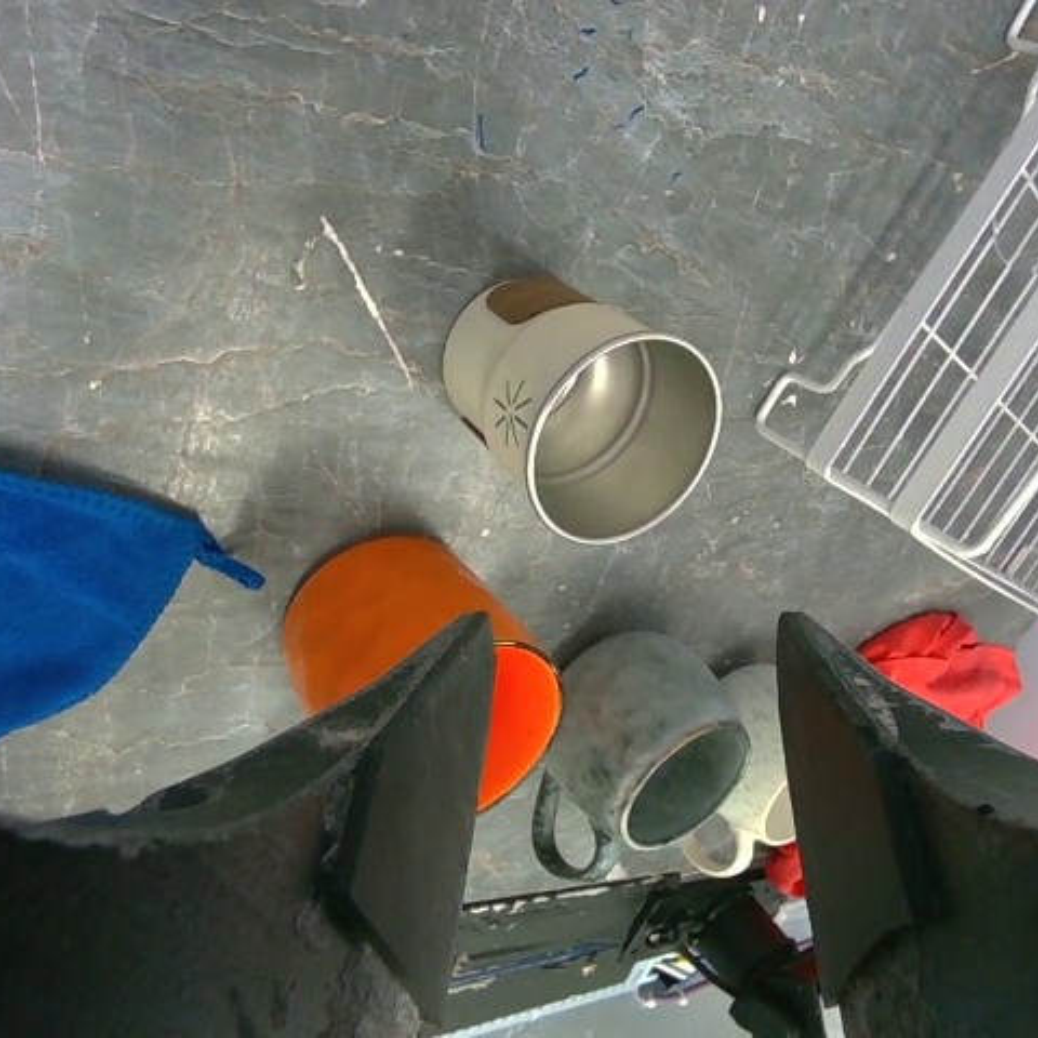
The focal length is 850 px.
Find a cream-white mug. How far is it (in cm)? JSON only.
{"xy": [595, 405], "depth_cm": 34.3}
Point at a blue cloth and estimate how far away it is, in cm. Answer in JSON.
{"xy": [57, 574], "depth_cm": 27.3}
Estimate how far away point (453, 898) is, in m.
0.116
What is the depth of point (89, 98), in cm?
22.3
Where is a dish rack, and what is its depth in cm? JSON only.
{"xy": [974, 422], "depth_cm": 35.8}
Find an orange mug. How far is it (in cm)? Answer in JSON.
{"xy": [388, 593], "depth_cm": 30.8}
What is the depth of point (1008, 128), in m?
0.441
